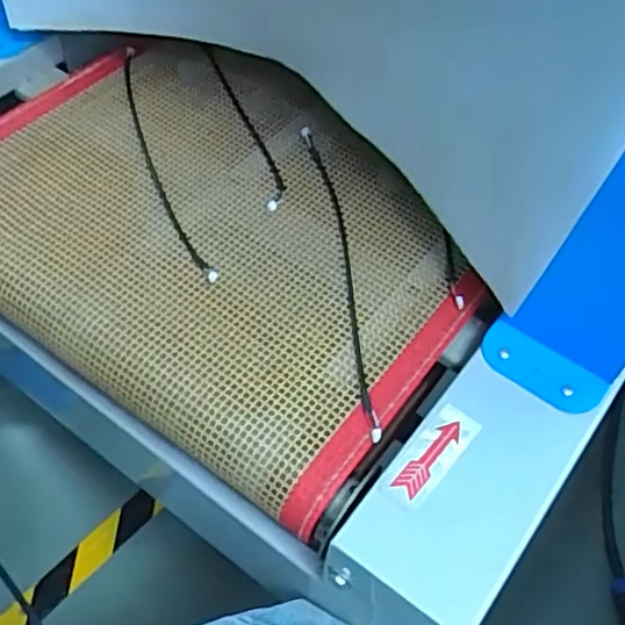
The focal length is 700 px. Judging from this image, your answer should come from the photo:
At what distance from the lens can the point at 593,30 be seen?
33.0 centimetres

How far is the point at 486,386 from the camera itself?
0.435 meters

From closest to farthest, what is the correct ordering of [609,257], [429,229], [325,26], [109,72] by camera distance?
[609,257] < [325,26] < [429,229] < [109,72]

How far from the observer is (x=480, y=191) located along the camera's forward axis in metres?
0.451

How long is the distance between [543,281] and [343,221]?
0.169 meters

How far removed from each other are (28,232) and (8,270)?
0.105 ft

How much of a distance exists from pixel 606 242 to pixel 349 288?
179mm

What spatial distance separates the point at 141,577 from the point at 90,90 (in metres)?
0.645

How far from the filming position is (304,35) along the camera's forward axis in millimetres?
501

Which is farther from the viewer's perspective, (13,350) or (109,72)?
(109,72)

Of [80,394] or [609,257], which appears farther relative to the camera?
[80,394]

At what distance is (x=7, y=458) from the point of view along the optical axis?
1.028 meters

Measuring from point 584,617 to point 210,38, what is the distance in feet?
2.982

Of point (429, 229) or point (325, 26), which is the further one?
point (429, 229)

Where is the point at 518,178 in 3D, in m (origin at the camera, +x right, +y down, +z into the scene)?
(0.123, -0.080, 0.423)

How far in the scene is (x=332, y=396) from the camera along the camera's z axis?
44.0cm

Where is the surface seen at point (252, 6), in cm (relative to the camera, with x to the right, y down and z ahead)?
(-4.3, -21.7, 51.3)

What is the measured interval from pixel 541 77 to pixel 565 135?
3.3 cm

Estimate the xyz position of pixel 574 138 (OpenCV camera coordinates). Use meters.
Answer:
(0.138, -0.091, 0.375)

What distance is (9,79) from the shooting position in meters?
0.604

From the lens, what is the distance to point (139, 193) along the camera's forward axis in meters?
0.520

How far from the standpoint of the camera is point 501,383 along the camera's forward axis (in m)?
0.437

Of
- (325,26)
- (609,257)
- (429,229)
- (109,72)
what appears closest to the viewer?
(609,257)
